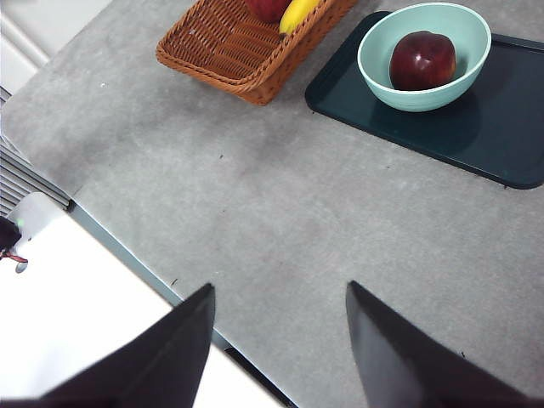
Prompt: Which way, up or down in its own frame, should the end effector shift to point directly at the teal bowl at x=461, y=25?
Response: up

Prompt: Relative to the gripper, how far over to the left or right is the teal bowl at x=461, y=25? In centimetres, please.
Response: right 18.1 cm

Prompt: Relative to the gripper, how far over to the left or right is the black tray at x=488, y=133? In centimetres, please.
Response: right 19.7 cm

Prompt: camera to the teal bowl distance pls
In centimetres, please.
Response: 38.0 cm

